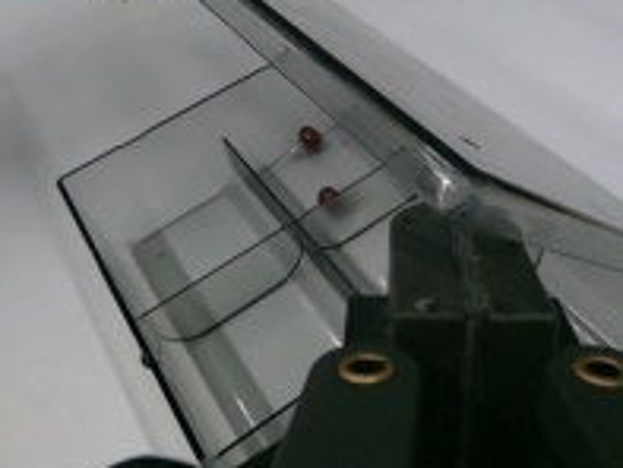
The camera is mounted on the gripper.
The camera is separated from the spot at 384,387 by 6.7 cm.
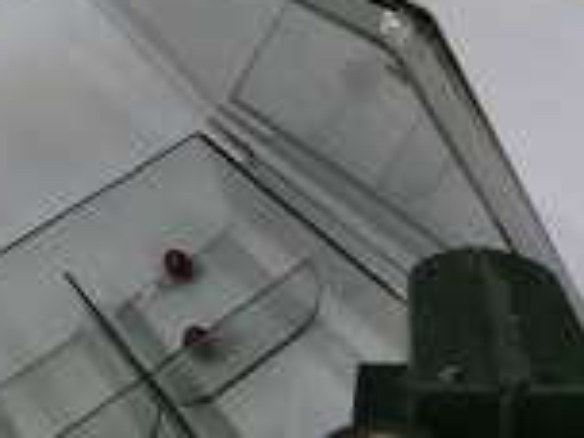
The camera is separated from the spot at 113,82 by 42.0 cm.
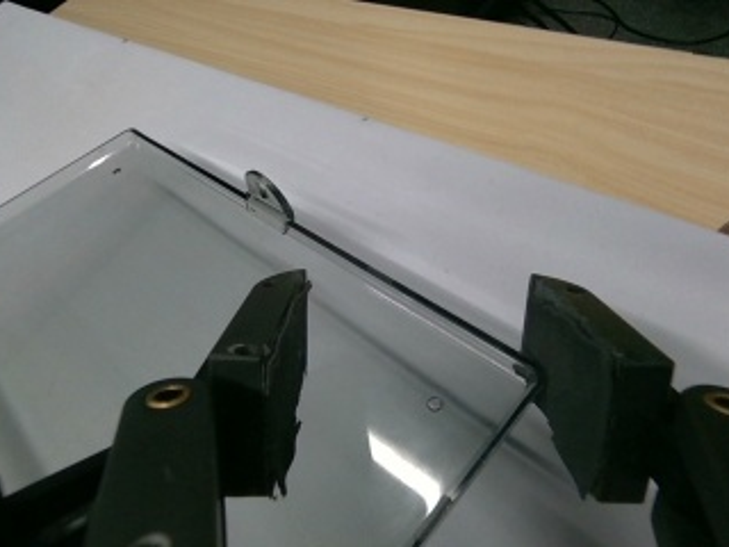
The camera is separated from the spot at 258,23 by 31.4 cm.
